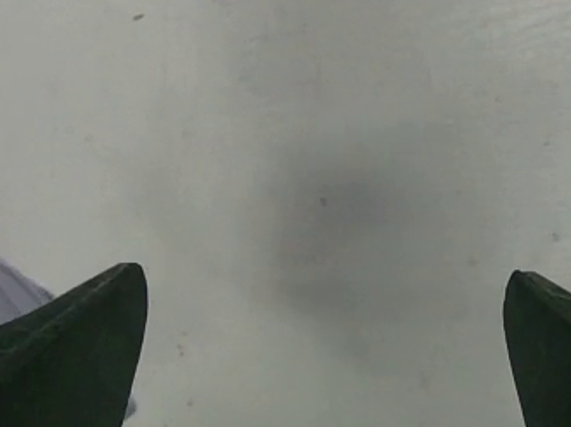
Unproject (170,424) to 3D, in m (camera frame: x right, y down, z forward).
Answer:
(-0.090, 0.167, 0.551)

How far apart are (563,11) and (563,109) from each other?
0.127ft

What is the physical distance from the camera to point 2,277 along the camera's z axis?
24.7 cm

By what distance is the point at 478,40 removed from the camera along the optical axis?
0.934 ft

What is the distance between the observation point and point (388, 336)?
1.194ft

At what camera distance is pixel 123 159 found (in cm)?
50.2

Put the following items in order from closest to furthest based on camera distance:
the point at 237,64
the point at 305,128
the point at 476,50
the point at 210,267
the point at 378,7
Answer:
the point at 476,50 → the point at 378,7 → the point at 305,128 → the point at 237,64 → the point at 210,267

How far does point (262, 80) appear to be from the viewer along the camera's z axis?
38.3 cm

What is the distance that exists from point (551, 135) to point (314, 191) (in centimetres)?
14.1

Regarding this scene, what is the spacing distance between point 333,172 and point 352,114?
1.35 inches

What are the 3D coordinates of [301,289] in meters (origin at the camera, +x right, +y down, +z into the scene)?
(0.010, 0.045, 0.403)

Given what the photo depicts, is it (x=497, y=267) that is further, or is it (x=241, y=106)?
(x=241, y=106)

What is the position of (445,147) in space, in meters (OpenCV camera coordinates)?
(0.074, -0.030, 0.310)

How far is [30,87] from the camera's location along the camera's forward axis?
0.57 meters

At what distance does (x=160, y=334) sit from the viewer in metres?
0.53

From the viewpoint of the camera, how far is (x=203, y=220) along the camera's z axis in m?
0.45

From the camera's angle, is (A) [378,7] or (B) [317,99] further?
(B) [317,99]

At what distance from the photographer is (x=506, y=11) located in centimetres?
27.2

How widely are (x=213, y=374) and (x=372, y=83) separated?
0.26m

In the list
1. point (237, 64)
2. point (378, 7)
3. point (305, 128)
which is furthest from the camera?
point (237, 64)

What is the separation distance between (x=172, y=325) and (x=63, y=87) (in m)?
0.20

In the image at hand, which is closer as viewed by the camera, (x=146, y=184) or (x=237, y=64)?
(x=237, y=64)

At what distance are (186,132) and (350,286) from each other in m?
0.15
